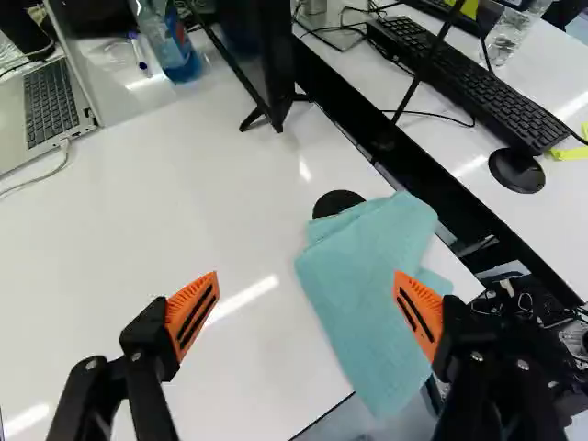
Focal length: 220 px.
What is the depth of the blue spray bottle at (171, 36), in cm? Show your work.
Physical span ~ 7.5 cm
Endpoints: (150, 46), (186, 30)
Apparent span = sqrt((186 - 150)**2 + (46 - 30)**2) = 39 px
Depth = focal length * physical span / apparent span = 220 * 7.5 / 39 = 42.3 cm
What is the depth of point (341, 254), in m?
0.284
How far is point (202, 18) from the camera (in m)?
0.430
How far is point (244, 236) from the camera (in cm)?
31.8
